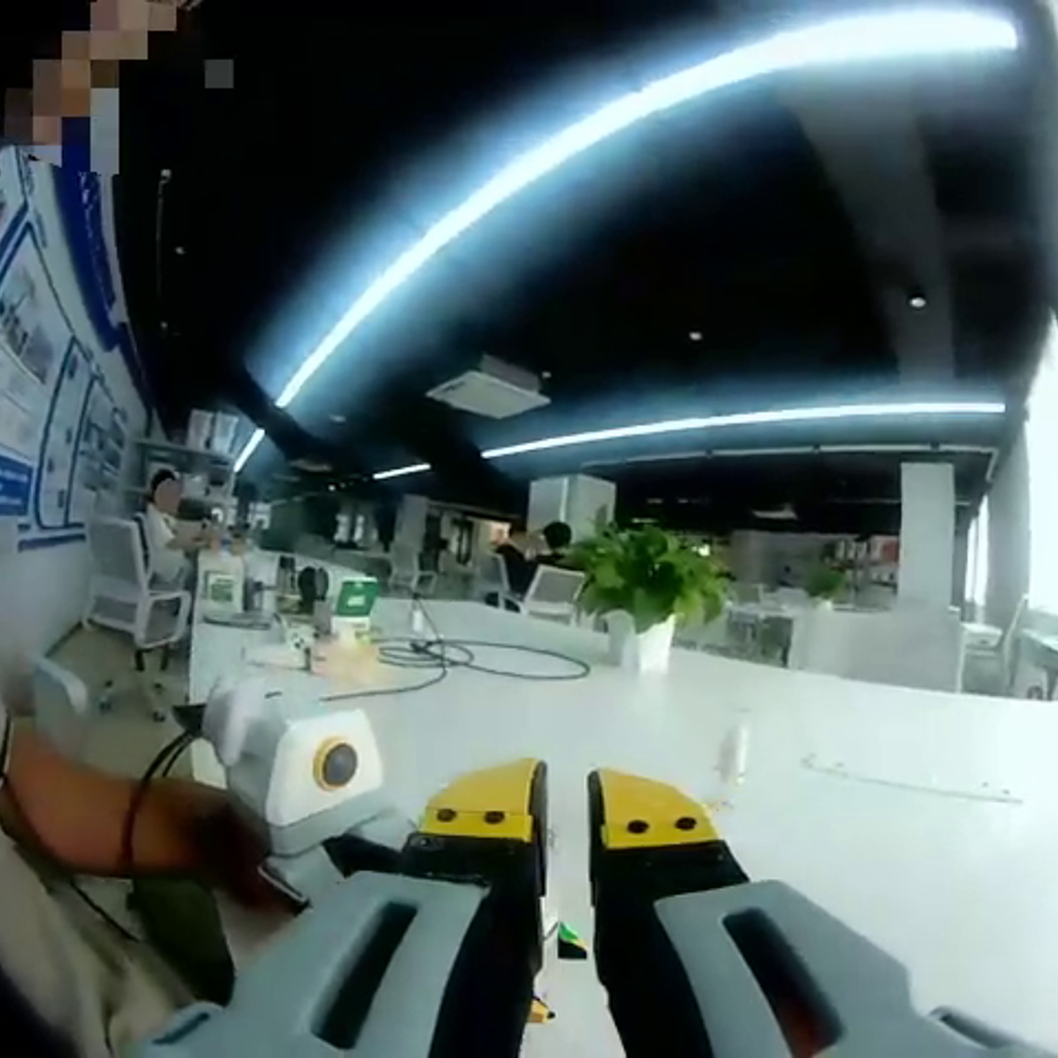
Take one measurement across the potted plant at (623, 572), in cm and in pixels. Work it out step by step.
Physical size ~ 25.1 cm
Opposite edges: (588, 538), (674, 621)
Size in the image = sqrt((674 - 588)**2 + (621 - 538)**2) = 120 px
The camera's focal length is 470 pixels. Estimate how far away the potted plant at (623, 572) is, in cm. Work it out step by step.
Depth = focal length * physical size / size in the image = 470 * 25.1 / 120 = 98.3 cm
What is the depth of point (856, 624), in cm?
106.0
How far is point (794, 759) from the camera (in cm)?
49.6
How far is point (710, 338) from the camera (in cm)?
298.4
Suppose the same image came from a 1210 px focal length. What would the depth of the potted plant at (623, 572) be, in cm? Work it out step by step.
Depth = focal length * physical size / size in the image = 1210 * 25.1 / 120 = 253.1 cm
